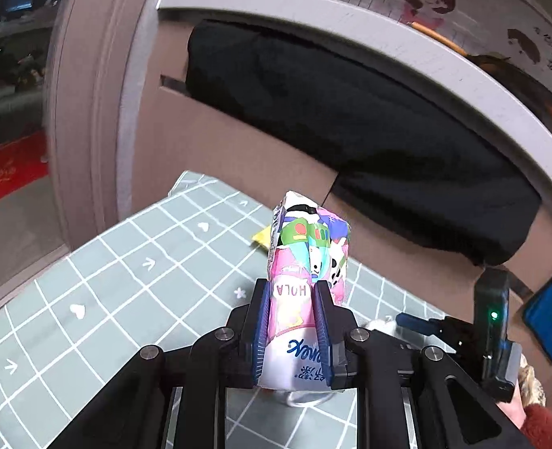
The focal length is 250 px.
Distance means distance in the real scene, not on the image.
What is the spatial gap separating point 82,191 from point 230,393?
601 millimetres

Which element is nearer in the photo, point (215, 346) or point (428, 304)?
point (215, 346)

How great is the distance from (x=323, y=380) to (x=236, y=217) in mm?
297

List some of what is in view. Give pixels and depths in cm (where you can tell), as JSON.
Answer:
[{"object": "pink cartoon-printed tissue pack", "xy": [309, 247], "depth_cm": 12.6}, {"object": "green grid mat", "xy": [127, 271], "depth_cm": 22.2}, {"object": "red sleeve", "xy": [547, 433]}]

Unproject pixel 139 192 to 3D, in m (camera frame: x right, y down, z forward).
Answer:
(-0.383, -0.087, 0.620)

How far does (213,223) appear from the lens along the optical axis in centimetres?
33.5

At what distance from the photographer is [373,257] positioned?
0.387 metres

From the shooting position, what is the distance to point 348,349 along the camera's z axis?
71mm

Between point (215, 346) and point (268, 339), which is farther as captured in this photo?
point (268, 339)

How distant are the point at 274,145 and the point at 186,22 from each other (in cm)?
33.2

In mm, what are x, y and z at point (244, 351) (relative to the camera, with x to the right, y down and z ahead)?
(-10, 41, 72)

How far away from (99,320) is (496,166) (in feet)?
1.610

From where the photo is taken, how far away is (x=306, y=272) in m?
0.115

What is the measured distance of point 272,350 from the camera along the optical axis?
93 mm

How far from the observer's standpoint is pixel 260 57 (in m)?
0.317

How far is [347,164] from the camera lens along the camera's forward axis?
0.336m

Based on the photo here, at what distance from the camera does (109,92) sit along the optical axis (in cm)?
39.7

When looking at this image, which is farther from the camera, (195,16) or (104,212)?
(104,212)
